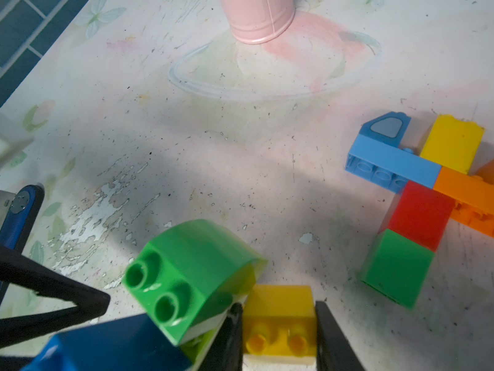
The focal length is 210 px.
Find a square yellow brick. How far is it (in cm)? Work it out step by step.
Location: (278, 304)
Endpoints: (242, 323), (317, 325)
Span in the image = sqrt((317 - 242)^2 + (325 - 323)^2) = 75 px
True span ≈ 2.9 cm
Distance = focal length * true span / span in the image = 210 * 2.9 / 75 = 8.1 cm
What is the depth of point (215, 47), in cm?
30.2
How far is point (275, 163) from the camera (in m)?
0.223
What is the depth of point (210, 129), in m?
0.257
